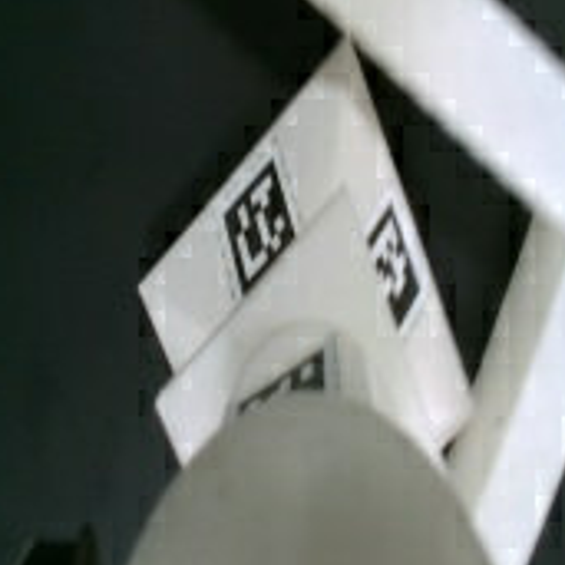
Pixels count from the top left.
1. Distance of the spot at pixel <209, 434> from the lens?
approximately 12.7 centimeters
2. Camera distance of the spot at pixel <239, 275>?
approximately 16.5 centimeters
3. How distant is the spot at pixel <328, 44> from the spot at pixel <209, 434>?
approximately 8.8 centimeters
4. What is the depth value of the spot at pixel <104, 31>?
approximately 17.8 centimeters
5. How far from the camera would you say the spot at pixel <563, 100> is?
approximately 14.4 centimeters
